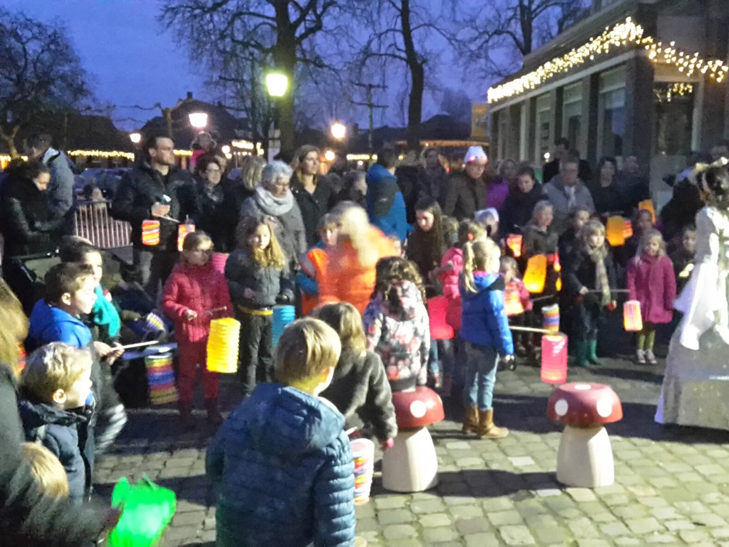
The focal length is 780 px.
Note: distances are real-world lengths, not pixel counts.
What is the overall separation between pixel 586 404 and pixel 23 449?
351cm

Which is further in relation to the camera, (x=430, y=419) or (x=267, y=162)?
(x=267, y=162)

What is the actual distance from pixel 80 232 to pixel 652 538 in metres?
14.8

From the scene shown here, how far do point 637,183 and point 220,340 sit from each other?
7418mm

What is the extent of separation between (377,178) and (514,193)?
2189mm

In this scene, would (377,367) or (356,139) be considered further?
(356,139)

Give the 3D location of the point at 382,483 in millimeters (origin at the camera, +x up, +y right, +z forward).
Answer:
(-1390, 117, 5143)

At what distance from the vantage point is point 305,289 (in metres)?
6.33

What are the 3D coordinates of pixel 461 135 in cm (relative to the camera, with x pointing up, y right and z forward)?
(1133, 794, 6347)

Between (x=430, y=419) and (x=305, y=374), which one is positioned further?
(x=430, y=419)

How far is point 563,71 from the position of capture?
841 inches

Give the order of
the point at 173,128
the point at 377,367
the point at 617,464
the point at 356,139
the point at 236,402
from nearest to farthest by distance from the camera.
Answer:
the point at 377,367 < the point at 617,464 < the point at 236,402 < the point at 173,128 < the point at 356,139

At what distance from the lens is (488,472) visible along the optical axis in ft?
17.6

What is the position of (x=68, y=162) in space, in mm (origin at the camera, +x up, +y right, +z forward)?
(1235, -3274, 8722)

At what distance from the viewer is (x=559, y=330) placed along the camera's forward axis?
27.4 feet

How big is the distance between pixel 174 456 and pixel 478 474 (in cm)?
223

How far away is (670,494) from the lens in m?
4.95

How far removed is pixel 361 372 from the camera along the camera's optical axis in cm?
442

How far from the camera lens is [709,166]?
5.94m

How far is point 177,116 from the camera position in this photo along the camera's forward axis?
6558cm

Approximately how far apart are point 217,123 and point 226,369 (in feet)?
189

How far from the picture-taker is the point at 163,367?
616 cm

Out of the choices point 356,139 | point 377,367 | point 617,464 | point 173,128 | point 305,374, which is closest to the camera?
point 305,374
